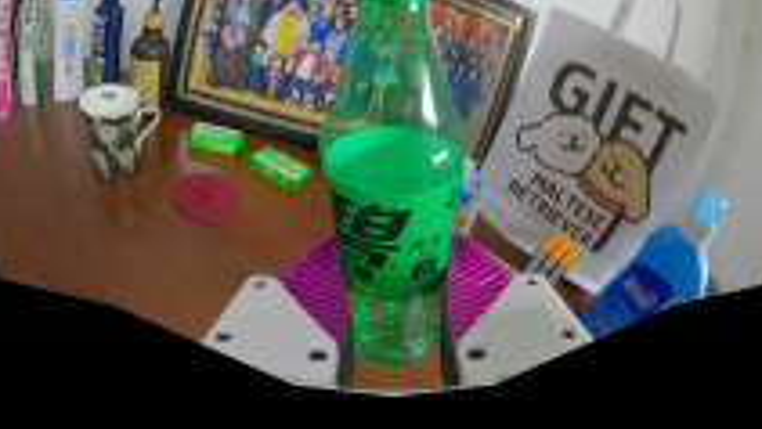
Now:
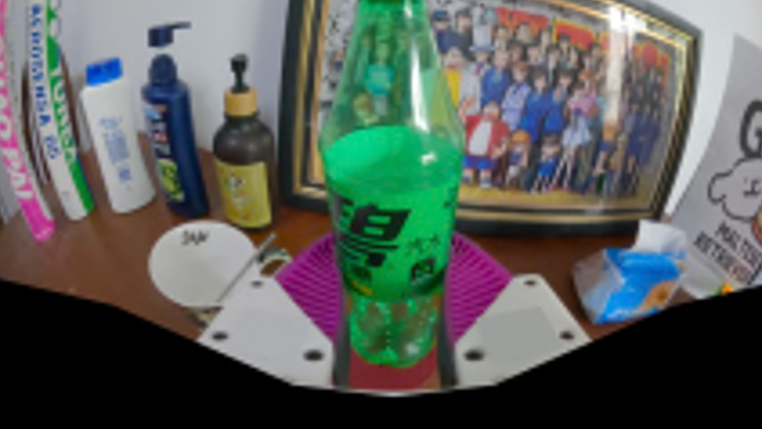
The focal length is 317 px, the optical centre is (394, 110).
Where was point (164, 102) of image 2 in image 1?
[107, 15]
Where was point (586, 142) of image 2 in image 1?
hidden
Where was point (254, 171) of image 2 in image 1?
[152, 66]
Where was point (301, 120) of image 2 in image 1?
[189, 41]
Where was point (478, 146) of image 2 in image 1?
[305, 73]
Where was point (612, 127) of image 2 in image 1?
hidden
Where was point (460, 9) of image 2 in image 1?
out of view
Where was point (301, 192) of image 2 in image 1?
[181, 96]
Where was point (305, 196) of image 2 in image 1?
[183, 99]
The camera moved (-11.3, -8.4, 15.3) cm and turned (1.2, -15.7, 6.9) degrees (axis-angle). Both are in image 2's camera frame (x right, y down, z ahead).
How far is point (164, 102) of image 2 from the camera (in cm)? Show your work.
In image 1: (107, 15)
Lens distortion: too large to triangulate
Depth by eye ≈ 27.5 cm
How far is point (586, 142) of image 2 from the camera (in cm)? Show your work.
In image 1: hidden, so can't triangulate
Depth by eye ≈ 36.4 cm
